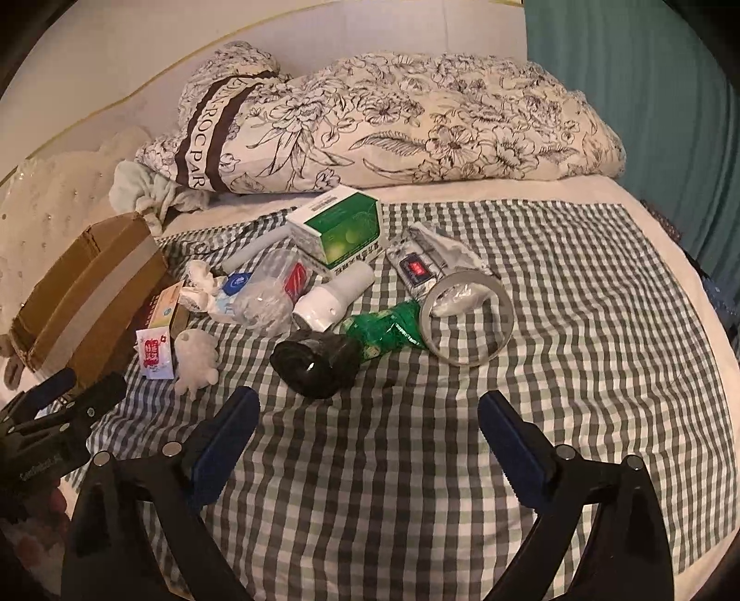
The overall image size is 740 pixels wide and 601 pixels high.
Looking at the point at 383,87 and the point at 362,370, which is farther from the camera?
the point at 383,87

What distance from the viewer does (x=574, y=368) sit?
212 mm

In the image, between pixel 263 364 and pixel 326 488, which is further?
pixel 263 364

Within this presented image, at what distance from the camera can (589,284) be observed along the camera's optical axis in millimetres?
278

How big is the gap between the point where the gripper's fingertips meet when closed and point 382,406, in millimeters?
106

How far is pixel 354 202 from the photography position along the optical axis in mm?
315

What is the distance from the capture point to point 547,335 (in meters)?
0.24

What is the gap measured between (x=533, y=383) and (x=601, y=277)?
0.20 m

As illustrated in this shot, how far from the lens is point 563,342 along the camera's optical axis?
229 millimetres

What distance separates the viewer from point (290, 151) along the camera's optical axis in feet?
1.45

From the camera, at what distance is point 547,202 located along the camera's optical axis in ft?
1.24

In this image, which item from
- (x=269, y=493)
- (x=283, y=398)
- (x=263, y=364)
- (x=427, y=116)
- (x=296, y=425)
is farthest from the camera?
(x=427, y=116)

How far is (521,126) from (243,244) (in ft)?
1.87

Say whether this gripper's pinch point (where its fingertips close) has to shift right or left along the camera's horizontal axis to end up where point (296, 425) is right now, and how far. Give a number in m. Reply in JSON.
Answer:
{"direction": "left", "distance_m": 0.063}

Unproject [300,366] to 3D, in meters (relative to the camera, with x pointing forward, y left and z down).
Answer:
(0.223, 0.056, 0.045)

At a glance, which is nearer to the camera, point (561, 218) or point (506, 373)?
point (506, 373)

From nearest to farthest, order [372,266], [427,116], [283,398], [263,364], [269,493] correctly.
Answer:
[269,493] < [283,398] < [263,364] < [372,266] < [427,116]

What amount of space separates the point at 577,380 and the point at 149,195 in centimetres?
91.2

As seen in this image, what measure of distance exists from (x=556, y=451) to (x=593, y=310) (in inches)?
10.54

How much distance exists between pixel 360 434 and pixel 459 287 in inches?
6.37

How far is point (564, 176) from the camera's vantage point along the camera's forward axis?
0.46 m

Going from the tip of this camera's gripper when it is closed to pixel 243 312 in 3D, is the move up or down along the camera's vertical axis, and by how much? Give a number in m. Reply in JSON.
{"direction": "up", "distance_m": 0.034}

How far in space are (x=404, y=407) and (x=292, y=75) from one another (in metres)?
1.13

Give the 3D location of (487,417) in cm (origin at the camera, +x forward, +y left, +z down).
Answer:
(9.6, -4.4, 4.0)

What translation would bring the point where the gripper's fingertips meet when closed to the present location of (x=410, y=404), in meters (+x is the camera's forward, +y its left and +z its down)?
(0.093, -0.032, 0.040)

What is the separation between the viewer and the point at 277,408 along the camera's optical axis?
0.24 meters

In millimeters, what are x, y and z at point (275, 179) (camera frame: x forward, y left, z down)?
(475, 177, -246)
